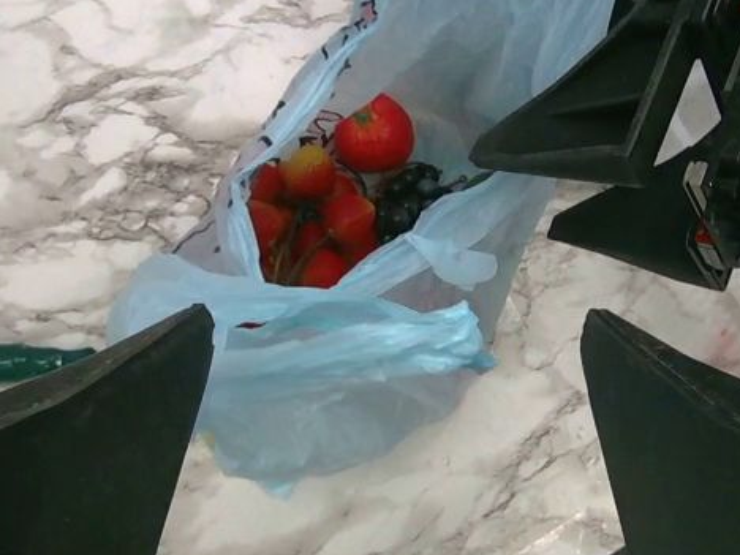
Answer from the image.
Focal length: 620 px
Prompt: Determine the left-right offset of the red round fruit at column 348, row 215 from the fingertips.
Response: left by 46 mm

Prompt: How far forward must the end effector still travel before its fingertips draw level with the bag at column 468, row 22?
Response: 221 mm

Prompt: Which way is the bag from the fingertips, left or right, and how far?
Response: right by 32 mm

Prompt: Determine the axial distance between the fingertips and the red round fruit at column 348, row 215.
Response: 225 mm

